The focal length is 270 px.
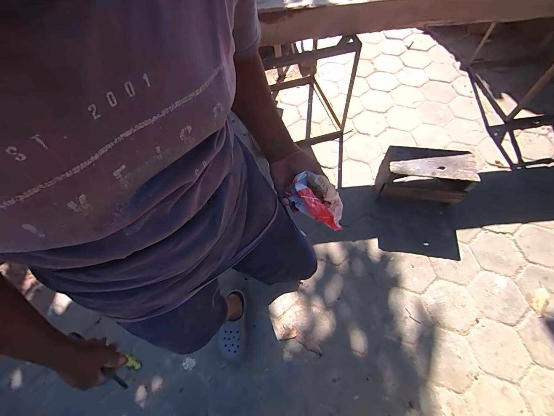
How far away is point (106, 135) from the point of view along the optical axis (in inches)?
6.81

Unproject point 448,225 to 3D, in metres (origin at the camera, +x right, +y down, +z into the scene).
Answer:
(0.780, 0.081, 1.214)

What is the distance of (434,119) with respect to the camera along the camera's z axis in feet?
4.92

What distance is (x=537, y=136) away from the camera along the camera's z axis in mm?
1344

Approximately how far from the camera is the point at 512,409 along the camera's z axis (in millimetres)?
901

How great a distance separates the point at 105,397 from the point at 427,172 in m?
1.51

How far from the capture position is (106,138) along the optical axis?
6.86 inches

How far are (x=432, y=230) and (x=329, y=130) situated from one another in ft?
2.49

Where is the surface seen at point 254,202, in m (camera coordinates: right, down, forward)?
(-0.042, -0.010, 0.491)

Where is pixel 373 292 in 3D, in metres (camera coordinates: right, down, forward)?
(0.396, 0.348, 1.101)

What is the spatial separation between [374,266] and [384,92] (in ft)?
3.66

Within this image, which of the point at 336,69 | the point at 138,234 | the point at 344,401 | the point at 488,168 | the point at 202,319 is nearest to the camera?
the point at 138,234

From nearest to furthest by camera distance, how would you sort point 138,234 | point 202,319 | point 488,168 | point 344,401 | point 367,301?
point 138,234 < point 202,319 < point 344,401 < point 367,301 < point 488,168

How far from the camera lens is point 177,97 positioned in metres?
0.19

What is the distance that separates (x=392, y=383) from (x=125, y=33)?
3.908 ft

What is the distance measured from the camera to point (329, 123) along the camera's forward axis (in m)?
1.57

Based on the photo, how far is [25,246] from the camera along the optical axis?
18.9 centimetres

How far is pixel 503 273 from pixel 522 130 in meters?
0.78

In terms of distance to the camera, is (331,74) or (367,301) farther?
(331,74)

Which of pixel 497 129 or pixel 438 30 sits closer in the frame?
pixel 497 129

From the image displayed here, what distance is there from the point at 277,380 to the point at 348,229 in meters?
0.70

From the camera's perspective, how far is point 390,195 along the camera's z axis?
1.27 meters

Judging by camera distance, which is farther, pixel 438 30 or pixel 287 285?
pixel 438 30
